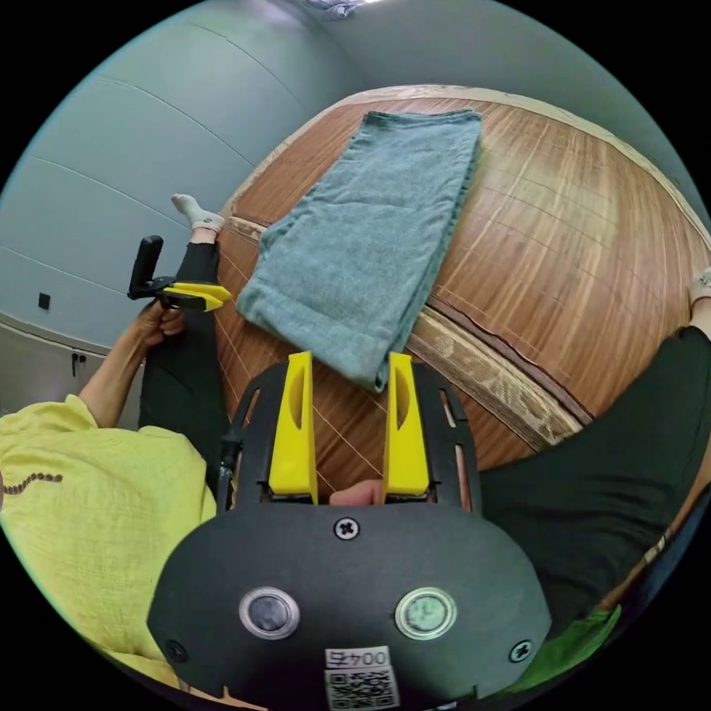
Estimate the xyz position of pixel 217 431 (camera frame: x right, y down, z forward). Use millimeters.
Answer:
(-228, 124, 299)

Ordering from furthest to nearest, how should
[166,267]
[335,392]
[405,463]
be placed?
[166,267]
[335,392]
[405,463]

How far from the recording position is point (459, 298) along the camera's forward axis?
0.645 feet

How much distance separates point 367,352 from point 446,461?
139 millimetres

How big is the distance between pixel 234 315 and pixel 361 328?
0.983 feet

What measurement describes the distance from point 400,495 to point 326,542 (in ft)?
0.095

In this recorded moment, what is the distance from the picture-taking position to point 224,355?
0.376 metres

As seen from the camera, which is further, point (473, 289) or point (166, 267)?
point (166, 267)

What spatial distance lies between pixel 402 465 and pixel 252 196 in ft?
2.408

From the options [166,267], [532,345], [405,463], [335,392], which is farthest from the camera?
[166,267]

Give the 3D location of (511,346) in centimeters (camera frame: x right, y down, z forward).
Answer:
(14.0, -1.0, 16.5)

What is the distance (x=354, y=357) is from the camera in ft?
0.663

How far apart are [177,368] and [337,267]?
1.101 feet

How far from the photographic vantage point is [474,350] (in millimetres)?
181

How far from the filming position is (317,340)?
228 mm

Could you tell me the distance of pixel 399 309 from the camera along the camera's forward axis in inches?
7.61

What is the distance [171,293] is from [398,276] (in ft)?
1.088

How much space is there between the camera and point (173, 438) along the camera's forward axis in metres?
0.219

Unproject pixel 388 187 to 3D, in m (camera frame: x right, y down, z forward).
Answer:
(0.048, -0.240, 0.254)

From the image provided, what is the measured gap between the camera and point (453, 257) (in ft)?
0.681

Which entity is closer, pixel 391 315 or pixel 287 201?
pixel 391 315

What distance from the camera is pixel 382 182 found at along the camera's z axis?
0.260 meters

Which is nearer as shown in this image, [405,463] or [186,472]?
[405,463]
